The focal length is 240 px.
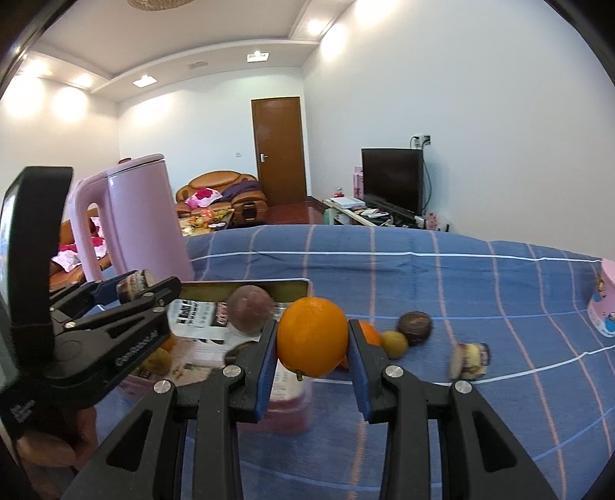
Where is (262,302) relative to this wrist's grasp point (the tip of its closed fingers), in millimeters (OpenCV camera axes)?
(-48, 1, 103)

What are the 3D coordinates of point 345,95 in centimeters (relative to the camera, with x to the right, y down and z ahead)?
(41.3, -194.2, 218.9)

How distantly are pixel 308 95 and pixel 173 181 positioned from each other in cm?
279.7

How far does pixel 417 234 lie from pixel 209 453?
13.04 inches

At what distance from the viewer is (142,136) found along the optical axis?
9.702ft

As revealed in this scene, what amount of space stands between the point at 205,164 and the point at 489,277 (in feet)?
13.960

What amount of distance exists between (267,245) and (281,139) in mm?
4102

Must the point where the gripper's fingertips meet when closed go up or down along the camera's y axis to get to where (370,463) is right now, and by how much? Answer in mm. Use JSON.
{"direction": "down", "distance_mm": 96}

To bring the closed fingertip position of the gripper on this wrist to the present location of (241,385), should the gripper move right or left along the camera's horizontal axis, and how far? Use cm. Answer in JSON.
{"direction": "left", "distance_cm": 2.4}

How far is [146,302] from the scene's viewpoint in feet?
0.398

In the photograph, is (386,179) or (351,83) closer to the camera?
(386,179)

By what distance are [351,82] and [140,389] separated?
9.384 feet

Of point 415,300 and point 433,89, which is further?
point 433,89

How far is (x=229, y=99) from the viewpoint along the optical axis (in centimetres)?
320.5

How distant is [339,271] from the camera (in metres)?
0.305

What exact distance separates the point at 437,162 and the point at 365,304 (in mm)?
1462

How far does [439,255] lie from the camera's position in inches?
11.01

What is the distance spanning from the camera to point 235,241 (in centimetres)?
37.0

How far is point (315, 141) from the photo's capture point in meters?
3.477

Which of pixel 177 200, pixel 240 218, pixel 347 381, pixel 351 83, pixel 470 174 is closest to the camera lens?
pixel 347 381

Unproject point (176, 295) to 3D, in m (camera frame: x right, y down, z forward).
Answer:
(-0.111, 0.025, 0.173)

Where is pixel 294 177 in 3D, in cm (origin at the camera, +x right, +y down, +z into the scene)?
(-27.8, -159.6, 412.7)

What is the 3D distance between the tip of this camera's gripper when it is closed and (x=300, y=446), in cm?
9.1

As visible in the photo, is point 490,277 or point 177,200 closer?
point 490,277

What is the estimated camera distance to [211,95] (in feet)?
10.101

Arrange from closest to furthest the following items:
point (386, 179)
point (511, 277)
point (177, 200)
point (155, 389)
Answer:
1. point (155, 389)
2. point (511, 277)
3. point (386, 179)
4. point (177, 200)

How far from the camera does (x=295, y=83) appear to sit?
3387mm
